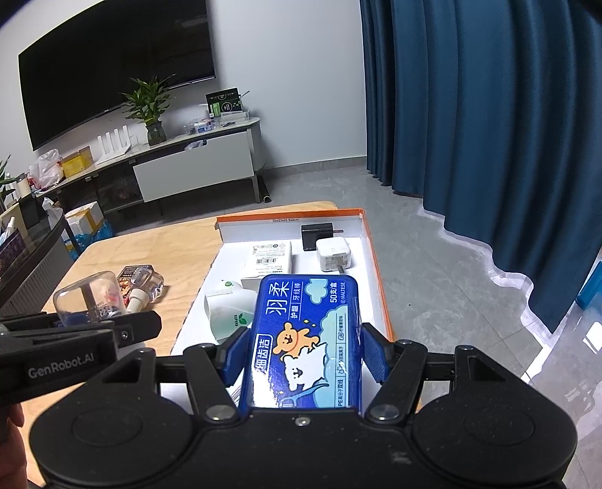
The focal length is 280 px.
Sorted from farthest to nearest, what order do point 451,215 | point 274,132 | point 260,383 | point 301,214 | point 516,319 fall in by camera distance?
point 274,132, point 451,215, point 516,319, point 301,214, point 260,383

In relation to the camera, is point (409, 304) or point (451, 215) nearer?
point (409, 304)

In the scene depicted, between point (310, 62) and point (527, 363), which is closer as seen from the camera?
point (527, 363)

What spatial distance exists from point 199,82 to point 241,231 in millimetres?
1458

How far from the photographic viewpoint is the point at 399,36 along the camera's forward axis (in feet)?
3.194

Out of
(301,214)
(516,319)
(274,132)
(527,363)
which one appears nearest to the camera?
(301,214)

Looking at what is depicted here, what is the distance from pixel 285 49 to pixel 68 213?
1633mm

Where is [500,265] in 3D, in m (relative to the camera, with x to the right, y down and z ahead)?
(0.765, 0.002, 0.891)

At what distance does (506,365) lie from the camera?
1.994 feet

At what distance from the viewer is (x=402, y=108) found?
1.211 metres

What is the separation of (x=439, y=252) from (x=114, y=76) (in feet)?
6.710

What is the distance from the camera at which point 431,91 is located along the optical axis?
3.266 ft

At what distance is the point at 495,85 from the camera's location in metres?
0.652

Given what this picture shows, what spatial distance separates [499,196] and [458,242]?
1.010ft

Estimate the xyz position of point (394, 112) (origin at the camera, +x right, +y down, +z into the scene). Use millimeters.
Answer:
(513, -854, 1346)

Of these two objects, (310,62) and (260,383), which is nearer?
(260,383)

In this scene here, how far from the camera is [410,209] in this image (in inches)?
53.71

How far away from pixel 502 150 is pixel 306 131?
128.0 cm

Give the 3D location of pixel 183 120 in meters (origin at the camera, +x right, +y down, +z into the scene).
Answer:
(-0.759, -0.922, 1.502)

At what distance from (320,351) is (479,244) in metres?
1.223

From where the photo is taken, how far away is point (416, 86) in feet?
3.608

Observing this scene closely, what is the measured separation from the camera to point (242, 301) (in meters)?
0.279

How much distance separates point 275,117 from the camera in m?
1.626
